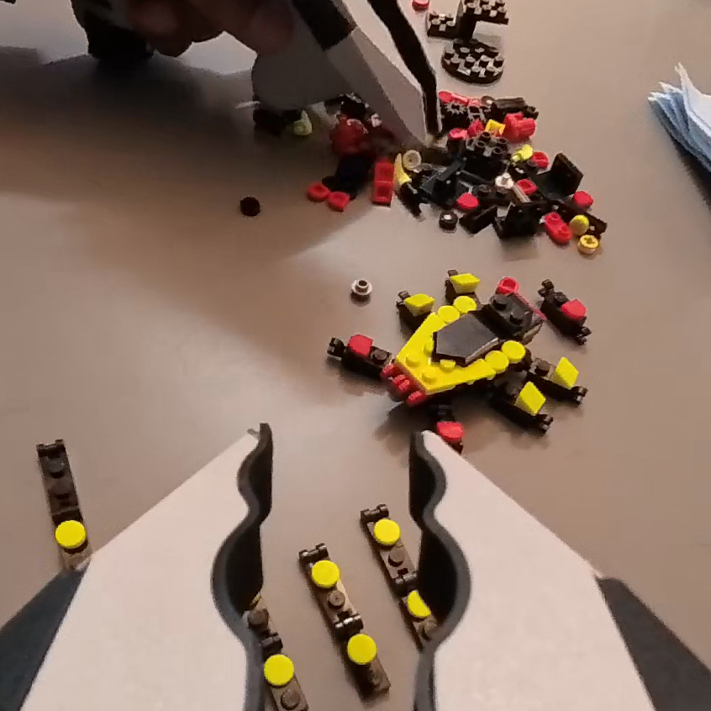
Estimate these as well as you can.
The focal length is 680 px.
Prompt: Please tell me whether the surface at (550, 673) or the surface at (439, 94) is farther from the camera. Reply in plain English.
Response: Between the surface at (550, 673) and the surface at (439, 94), the more distant from the lens is the surface at (439, 94).

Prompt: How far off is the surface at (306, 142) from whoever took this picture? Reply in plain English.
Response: The camera sees the surface at (306, 142) at a depth of 32.6 centimetres.

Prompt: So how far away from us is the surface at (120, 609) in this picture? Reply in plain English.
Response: Seen from the camera, the surface at (120, 609) lies at a depth of 8.1 centimetres.

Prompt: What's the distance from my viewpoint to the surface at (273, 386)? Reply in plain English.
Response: The estimated depth of the surface at (273, 386) from the camera is 23.7 centimetres.

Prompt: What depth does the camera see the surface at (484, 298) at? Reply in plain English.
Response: The distance between the lens and the surface at (484, 298) is 27.8 centimetres.

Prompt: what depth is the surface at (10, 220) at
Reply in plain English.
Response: Along the camera's viewing axis, the surface at (10, 220) is 27.1 centimetres out.

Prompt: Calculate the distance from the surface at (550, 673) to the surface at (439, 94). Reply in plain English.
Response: The vector from the surface at (550, 673) to the surface at (439, 94) has a length of 32.0 centimetres.

